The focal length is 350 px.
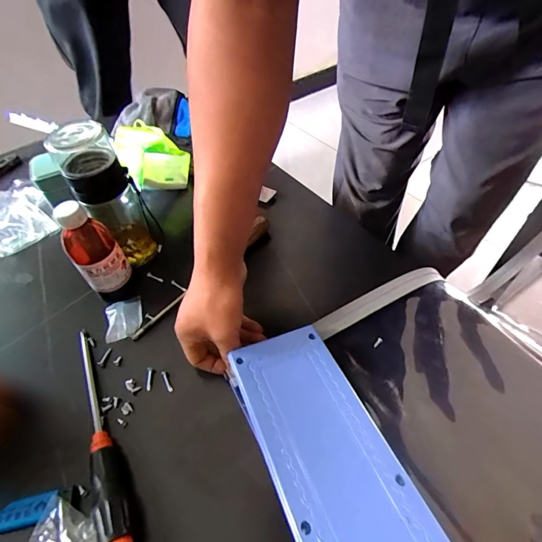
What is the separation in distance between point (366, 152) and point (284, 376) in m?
0.413

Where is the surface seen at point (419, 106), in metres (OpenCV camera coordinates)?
(0.188, -0.208, 0.446)

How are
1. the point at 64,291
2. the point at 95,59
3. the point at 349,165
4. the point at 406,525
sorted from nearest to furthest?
1. the point at 406,525
2. the point at 64,291
3. the point at 349,165
4. the point at 95,59

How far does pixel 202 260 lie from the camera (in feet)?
1.107

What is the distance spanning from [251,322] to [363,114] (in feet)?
1.210

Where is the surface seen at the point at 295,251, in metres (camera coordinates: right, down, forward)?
(0.045, -0.037, 0.660)

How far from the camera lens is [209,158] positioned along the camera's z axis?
31.8 cm

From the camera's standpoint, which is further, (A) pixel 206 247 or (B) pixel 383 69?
(B) pixel 383 69

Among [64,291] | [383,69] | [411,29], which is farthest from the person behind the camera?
[64,291]

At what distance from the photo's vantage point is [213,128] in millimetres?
308

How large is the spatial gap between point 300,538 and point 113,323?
1.043ft

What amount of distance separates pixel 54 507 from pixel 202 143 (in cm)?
35.5

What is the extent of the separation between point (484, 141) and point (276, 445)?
0.460m

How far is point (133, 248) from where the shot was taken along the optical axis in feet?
1.646

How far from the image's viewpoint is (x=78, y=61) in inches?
28.83

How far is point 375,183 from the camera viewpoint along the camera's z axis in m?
0.616

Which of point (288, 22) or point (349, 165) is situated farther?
point (349, 165)

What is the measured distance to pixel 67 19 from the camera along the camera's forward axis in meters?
0.671

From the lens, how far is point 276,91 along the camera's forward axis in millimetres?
319

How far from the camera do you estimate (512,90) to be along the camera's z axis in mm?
429

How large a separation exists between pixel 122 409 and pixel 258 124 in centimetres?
32.5

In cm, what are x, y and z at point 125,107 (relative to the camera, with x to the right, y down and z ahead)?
(-31.6, -35.6, 76.6)

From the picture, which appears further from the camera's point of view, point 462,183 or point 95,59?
point 95,59
